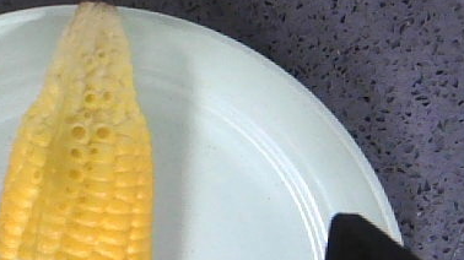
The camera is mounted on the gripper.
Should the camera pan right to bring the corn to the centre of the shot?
no
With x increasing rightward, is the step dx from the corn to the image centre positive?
yes
